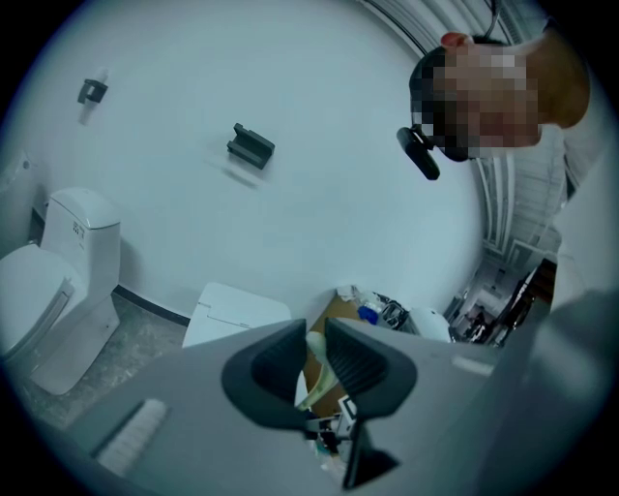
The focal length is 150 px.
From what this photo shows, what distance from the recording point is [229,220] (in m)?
0.605

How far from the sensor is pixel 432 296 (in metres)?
1.548

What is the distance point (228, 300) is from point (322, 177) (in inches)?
27.36

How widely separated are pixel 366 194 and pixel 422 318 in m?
0.739

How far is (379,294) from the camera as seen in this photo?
109.8 centimetres

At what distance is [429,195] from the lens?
91.0cm

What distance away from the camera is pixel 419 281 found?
1.250m

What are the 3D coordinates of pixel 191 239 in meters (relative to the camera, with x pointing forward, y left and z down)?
(0.572, 0.581, -0.041)

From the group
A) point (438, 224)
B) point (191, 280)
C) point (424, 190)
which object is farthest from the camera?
point (438, 224)

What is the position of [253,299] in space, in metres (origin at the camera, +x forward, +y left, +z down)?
(0.626, 0.275, 0.240)

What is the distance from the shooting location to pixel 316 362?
803 mm

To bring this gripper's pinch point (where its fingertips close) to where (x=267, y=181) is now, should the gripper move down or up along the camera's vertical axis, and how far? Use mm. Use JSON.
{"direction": "up", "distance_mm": 350}

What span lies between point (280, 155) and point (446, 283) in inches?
95.81

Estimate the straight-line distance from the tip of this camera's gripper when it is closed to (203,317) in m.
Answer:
0.515

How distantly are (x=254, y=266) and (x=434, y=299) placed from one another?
228.2cm

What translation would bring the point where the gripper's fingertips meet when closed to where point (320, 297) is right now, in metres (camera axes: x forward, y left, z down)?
(0.816, -0.041, 0.274)

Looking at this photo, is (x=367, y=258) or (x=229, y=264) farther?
(x=367, y=258)

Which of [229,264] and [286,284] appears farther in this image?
[286,284]

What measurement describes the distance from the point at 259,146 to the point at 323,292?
85.4 centimetres

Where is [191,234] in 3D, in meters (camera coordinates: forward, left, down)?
(0.566, 0.575, -0.063)

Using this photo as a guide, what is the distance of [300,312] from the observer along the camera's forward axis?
0.926 meters

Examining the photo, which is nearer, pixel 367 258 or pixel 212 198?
pixel 212 198

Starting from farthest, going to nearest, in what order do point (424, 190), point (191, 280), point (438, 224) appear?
point (438, 224) > point (424, 190) > point (191, 280)

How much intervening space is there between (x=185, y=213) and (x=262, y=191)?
14.83 inches

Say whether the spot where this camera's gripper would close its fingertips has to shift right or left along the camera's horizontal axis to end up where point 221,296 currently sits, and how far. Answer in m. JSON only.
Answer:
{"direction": "left", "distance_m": 0.386}

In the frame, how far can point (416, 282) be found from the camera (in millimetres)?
1233

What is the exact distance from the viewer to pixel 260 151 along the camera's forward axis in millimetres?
513
